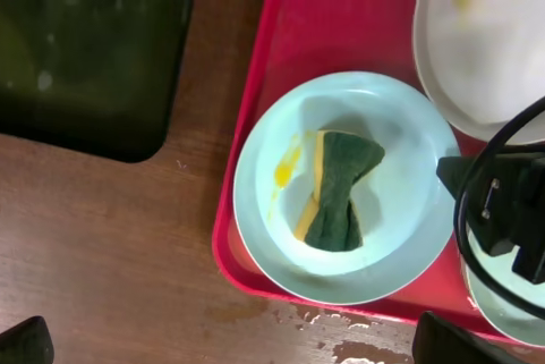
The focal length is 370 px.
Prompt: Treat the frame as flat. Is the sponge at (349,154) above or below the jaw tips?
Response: Above.

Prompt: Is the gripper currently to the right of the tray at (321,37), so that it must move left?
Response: Nope.

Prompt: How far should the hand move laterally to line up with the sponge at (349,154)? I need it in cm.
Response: Right by 9 centimetres.

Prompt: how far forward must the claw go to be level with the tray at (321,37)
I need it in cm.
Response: 25 centimetres.

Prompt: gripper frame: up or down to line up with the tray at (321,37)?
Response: Up.

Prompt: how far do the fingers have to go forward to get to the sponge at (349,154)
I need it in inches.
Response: 8 inches.

